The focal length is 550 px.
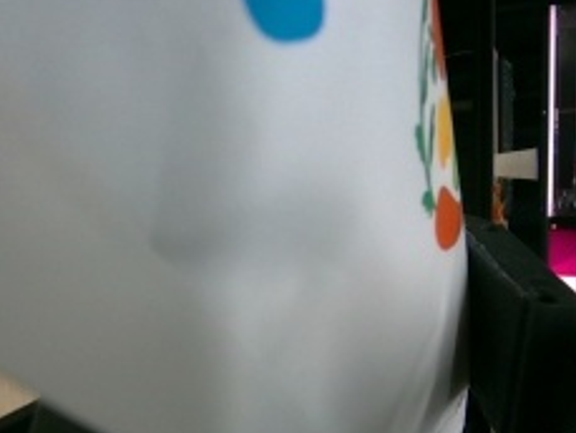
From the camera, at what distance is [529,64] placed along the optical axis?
170.5 centimetres

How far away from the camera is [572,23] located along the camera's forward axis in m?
1.70

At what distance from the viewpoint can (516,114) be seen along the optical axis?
5.778 ft

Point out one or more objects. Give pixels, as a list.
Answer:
- white wrapper (137, 210)

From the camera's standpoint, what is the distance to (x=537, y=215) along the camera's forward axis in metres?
1.84

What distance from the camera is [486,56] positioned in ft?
4.74

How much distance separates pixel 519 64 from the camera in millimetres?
1720

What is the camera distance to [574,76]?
173.3 centimetres
